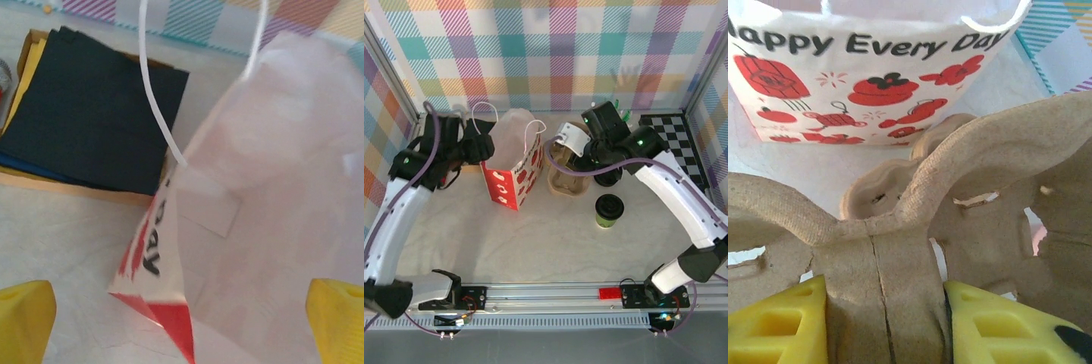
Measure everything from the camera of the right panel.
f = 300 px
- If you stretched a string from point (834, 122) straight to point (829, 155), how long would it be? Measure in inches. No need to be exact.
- 5 inches.
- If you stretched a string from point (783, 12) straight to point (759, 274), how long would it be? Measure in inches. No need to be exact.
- 5 inches.
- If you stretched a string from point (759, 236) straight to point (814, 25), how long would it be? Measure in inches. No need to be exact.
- 5 inches.
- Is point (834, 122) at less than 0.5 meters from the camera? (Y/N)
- Y.
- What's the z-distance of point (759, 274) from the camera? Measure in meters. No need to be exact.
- 0.10 meters.
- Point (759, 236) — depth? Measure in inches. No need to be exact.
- 4 inches.
